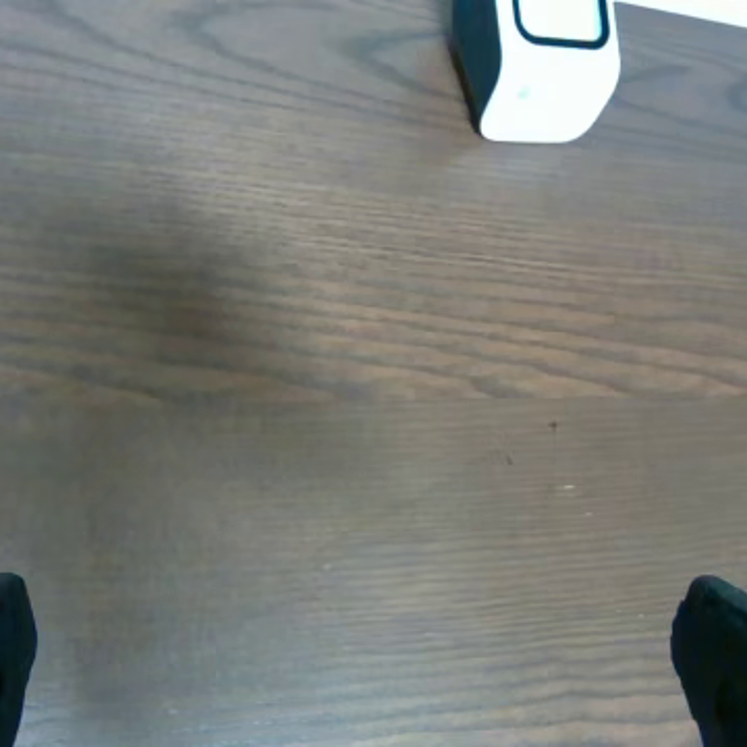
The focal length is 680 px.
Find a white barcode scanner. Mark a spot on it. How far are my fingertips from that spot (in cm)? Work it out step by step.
Where the fingertips would meet: pixel (346, 614), depth ~ 9.5 cm
White barcode scanner: pixel (536, 44), depth ~ 40.5 cm
Forward = object depth - fingertip depth = 40.5 - 9.5 = 31.0 cm
Right of the fingertips ~ 11.1 cm
Down from the fingertips ~ -23.3 cm
Distance = sqrt(forward**2 + right**2 + down**2) = sqrt(31.0**2 + 11.1**2 + (-23.3)**2) = 40.3 cm
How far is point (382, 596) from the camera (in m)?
0.322
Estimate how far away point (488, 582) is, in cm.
34.0
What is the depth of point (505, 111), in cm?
42.9
